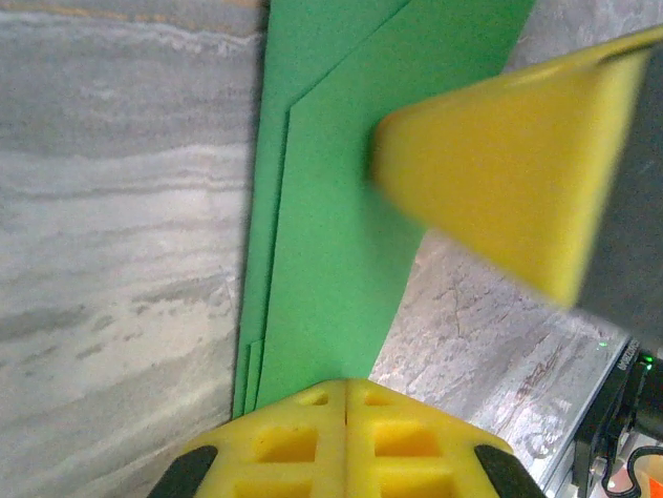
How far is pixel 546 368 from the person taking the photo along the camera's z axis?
0.199 metres

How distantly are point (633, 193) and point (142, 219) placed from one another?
6.7cm

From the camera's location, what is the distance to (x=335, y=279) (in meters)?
0.085

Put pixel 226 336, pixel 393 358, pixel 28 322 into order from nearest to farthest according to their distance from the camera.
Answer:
pixel 28 322
pixel 226 336
pixel 393 358

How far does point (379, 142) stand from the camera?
0.078 metres

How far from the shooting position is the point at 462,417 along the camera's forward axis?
0.144 metres

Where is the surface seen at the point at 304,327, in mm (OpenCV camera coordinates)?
(-5, 16, 82)

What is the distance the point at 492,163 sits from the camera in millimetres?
62

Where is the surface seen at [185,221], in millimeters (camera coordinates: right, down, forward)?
(-22, -4, 63)

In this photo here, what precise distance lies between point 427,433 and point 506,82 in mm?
58

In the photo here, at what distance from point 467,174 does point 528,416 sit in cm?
17.5

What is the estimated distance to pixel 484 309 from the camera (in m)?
0.139

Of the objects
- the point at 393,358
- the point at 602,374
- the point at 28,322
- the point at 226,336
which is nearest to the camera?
the point at 28,322

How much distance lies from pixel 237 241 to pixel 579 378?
26.0 centimetres

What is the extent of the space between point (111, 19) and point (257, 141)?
0.99 inches

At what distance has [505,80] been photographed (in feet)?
0.208

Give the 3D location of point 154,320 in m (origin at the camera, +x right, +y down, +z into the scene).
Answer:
(-0.027, 0.011, 0.062)

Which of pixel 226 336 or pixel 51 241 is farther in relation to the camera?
pixel 226 336

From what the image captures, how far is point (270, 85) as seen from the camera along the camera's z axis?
0.066 m

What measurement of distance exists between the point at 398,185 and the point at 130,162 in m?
0.044

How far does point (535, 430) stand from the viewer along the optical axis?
208 millimetres

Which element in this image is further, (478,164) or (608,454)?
(608,454)

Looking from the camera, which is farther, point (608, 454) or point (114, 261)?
point (608, 454)
